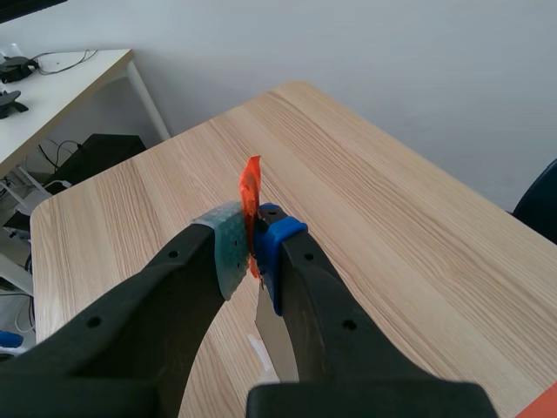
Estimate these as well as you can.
[request] What's the range from the camera to the spot at pixel (279, 165)?
Options: 27.6 cm | 58.5 cm
[reply] 58.5 cm
[request] Compute the depth of the spot at pixel (79, 362) in camera coordinates.
Options: 5.5 cm | 10.7 cm
[reply] 5.5 cm
[request] The spot at pixel (16, 280) and the spot at pixel (92, 167): how much farther off is the second one?
Options: 31.2 cm | 45.2 cm | 21.5 cm
[reply] 31.2 cm
[request] Which is more close to camera, the spot at pixel (425, 94) or the spot at pixel (479, 261)?
Options: the spot at pixel (425, 94) | the spot at pixel (479, 261)
[reply] the spot at pixel (479, 261)
[request] How far does the spot at pixel (125, 191) lie from the point of view of this shot?
Options: 60.8 cm | 116.2 cm
[reply] 60.8 cm
